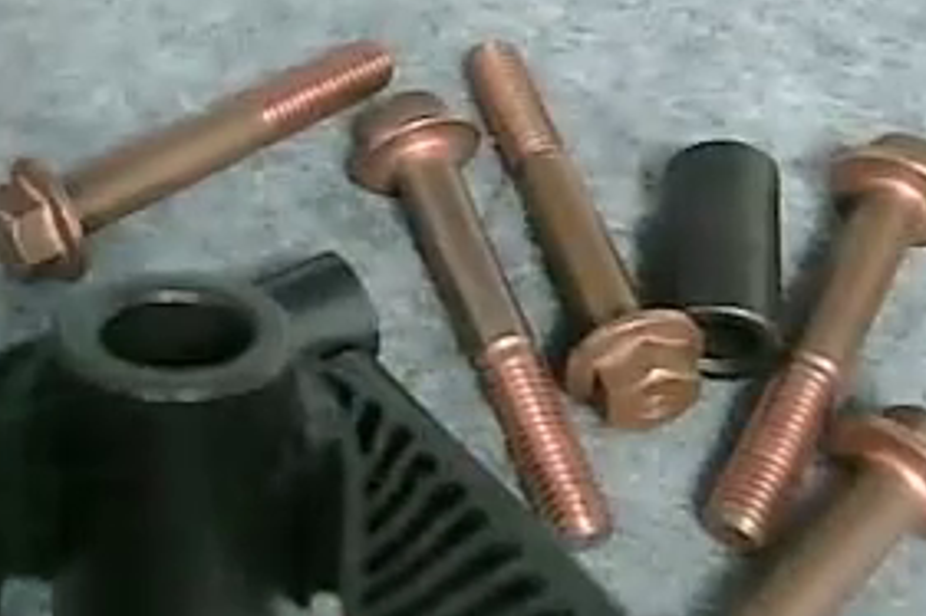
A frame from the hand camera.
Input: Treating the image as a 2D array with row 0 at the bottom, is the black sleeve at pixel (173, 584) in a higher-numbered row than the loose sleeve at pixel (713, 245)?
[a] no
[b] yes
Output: [a] no
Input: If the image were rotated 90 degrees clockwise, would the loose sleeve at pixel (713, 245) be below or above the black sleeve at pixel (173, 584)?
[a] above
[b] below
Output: [b] below
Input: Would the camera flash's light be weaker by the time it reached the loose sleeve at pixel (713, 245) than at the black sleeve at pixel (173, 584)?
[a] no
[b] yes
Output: [b] yes
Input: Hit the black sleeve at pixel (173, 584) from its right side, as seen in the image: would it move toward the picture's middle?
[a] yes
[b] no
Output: [b] no
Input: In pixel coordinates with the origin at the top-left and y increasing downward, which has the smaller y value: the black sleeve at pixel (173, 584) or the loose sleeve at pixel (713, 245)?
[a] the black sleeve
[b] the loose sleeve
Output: [b] the loose sleeve
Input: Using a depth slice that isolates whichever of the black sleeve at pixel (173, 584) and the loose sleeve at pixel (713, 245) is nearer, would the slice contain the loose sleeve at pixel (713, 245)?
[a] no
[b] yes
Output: [a] no
